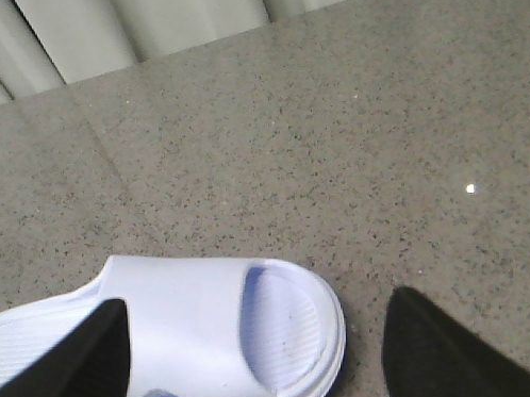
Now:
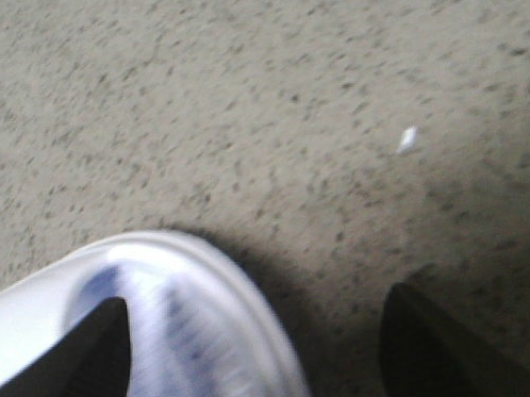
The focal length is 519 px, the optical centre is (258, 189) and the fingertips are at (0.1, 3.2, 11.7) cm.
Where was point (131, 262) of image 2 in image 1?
[275, 267]
